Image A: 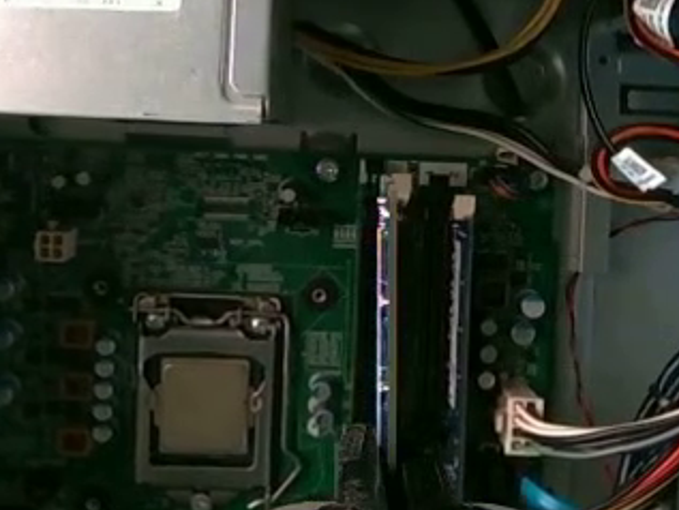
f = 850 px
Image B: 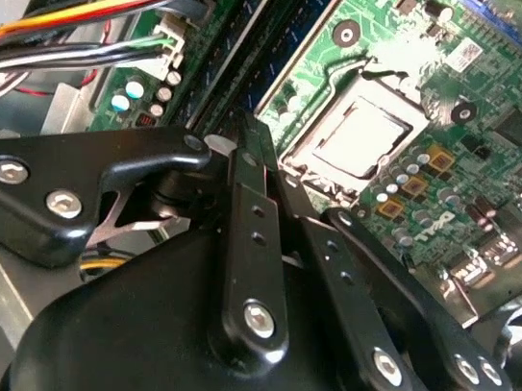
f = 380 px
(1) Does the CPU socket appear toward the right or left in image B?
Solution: right
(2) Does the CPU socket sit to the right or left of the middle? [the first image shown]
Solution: left
